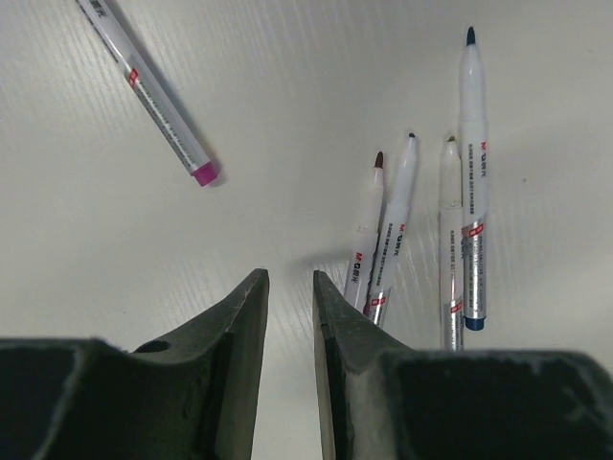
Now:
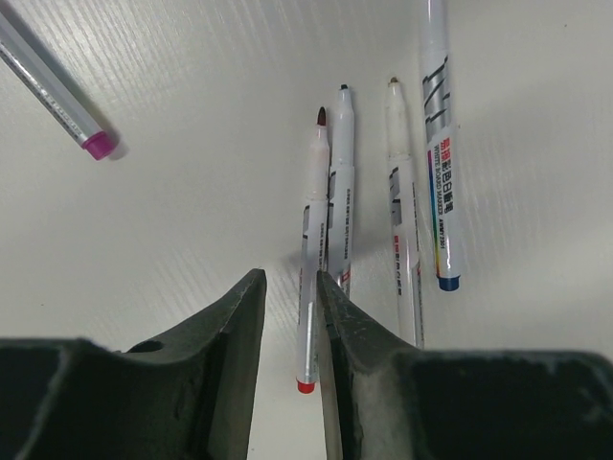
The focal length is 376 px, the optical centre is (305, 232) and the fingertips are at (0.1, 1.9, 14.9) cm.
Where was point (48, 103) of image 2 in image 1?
[170, 134]
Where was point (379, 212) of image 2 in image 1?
[427, 250]
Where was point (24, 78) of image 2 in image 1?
[153, 113]
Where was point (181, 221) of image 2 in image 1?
[260, 244]
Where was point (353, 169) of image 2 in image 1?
[408, 209]
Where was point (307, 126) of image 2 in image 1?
[373, 167]
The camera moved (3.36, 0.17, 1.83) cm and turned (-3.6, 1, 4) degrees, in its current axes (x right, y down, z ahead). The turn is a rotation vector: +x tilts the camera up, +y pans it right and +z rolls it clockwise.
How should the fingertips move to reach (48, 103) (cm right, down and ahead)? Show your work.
Match in image 1: (170, 134)
Lens distortion: small
Without the rotation = (170, 134) rotated by (3.6, -1, -4) degrees = (153, 118)
Shift in x = 153 - 48 = 105 px
Pixels from centre = 153 - 305 = -152 px
Depth = (focal length · move right - pixels from centre · move ahead) / shift = (376 · 3.36 - (-152) · 1.83) / 105 = (1263.36 - (-278.16)) / 105 = 1541.52 / 105 = 14.7 cm
Right of the camera ≈ -10.2 cm
Down from the camera ≈ -5.1 cm
Offset = (right, down, depth) - fingertips = (-10.2, -5.1, 14.7) - (0.1, 1.9, 14.9) = (-10.3, -7.0, -0.2) cm
Between the fingers? no
